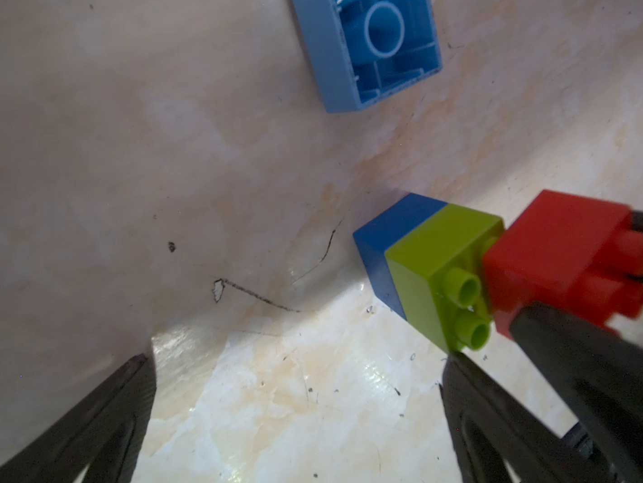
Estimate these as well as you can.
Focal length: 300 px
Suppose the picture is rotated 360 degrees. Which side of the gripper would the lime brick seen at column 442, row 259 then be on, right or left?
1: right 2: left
1
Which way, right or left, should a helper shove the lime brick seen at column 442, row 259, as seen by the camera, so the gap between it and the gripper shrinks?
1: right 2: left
2
